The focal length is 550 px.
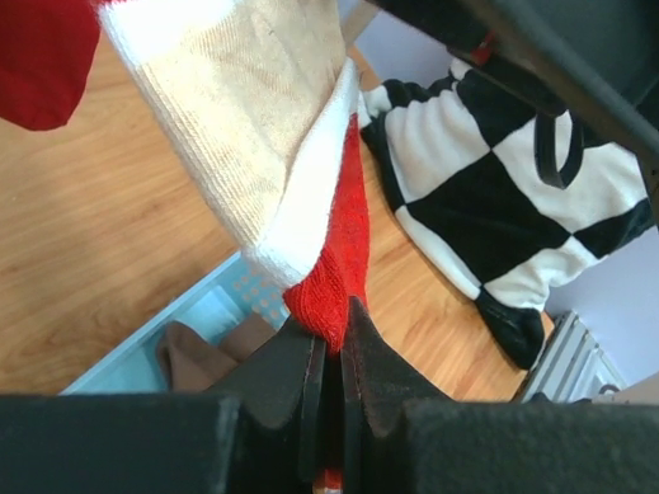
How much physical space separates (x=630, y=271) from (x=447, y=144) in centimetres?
39.8

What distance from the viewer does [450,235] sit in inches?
29.12

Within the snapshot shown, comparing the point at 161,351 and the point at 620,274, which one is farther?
the point at 620,274

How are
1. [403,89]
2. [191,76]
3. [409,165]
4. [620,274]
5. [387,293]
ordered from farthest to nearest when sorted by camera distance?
[620,274]
[403,89]
[409,165]
[387,293]
[191,76]

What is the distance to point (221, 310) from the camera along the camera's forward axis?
544mm

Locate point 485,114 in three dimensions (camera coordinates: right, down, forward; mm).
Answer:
(194, -164, 674)

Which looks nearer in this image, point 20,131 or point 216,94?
point 216,94

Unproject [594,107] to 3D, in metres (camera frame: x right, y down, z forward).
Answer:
(0.052, -0.027, 0.106)

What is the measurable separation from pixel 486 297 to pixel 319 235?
0.706 m

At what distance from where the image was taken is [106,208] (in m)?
0.522

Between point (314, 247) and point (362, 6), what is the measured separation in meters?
0.466

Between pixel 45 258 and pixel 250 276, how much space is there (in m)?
0.184

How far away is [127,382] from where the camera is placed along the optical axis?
0.462 meters

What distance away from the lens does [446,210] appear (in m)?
0.723

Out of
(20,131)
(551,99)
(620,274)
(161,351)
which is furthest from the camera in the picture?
(620,274)

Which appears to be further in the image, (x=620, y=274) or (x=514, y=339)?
(x=620, y=274)

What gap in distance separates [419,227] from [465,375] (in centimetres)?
20.3

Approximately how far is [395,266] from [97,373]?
40.2cm

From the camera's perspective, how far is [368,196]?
2.462 feet

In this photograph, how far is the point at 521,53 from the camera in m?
0.099

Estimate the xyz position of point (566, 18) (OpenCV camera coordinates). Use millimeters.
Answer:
(41, -40, 93)

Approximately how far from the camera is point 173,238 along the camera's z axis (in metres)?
0.550

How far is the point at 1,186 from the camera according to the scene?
474 mm
